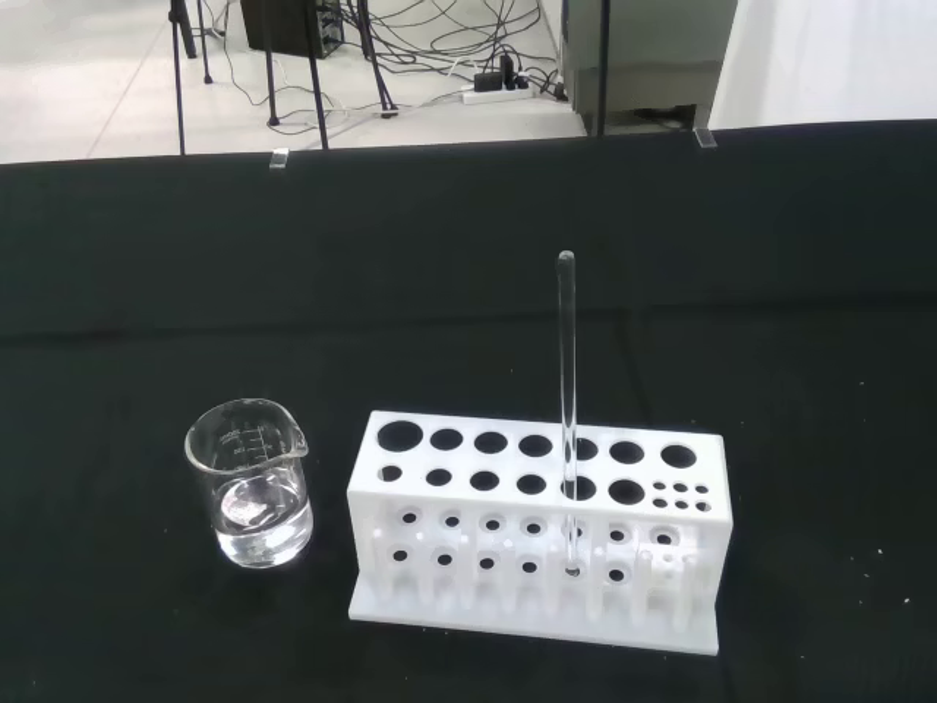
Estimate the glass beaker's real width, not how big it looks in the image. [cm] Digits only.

6.1

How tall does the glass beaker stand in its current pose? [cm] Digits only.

9.7

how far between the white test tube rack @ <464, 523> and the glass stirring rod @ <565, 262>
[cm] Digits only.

18.9

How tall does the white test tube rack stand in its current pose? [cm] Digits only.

8.9

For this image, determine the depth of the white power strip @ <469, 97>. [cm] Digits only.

297.4

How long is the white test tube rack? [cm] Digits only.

22.7

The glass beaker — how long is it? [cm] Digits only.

11.4

